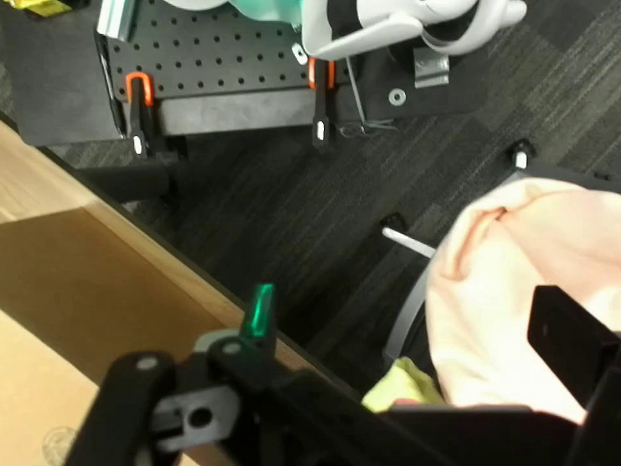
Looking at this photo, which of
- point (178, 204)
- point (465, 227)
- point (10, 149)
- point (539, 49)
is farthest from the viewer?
point (178, 204)

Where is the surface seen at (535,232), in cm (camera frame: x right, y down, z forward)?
(13.8, -0.1, 29.1)

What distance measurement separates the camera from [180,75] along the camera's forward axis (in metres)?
0.591

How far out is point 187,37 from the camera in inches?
22.93

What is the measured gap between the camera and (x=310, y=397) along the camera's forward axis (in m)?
0.090

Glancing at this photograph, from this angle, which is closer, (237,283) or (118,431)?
(118,431)

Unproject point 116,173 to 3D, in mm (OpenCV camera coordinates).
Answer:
(-439, -134, 1079)

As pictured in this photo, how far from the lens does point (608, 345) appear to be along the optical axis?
12.2cm

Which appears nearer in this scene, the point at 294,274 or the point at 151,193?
the point at 151,193

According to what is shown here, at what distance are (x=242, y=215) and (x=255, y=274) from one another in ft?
0.617

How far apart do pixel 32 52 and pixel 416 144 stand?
3.220ft

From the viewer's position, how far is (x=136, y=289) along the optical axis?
616mm

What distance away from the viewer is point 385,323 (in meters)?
1.439

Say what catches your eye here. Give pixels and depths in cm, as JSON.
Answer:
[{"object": "peach cloth", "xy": [507, 310], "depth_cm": 26.9}, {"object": "black cart", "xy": [222, 72], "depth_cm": 58.4}]

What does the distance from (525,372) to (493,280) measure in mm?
56

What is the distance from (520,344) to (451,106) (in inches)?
14.59

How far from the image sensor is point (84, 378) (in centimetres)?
43.9

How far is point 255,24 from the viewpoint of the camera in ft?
1.872
